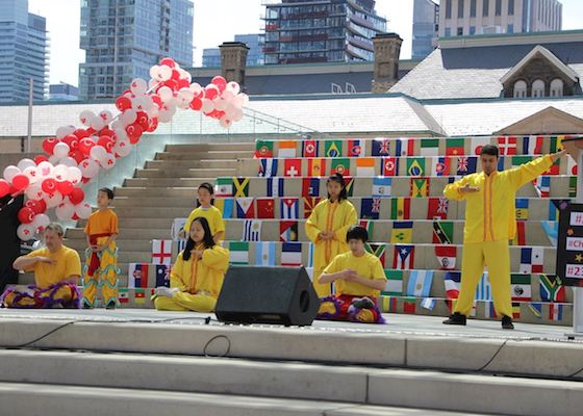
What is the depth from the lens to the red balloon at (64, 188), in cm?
1723.4
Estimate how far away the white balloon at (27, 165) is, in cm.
1712.5
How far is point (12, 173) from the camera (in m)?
16.812
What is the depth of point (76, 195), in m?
17.422
